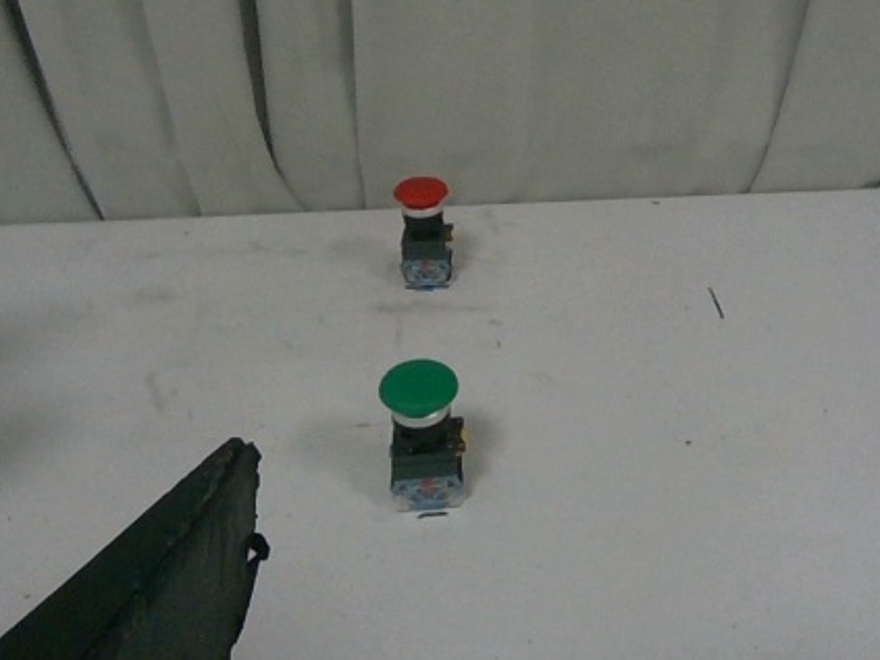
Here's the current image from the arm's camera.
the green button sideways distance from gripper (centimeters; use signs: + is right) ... -4.6
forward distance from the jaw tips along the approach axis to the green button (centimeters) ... 23.3
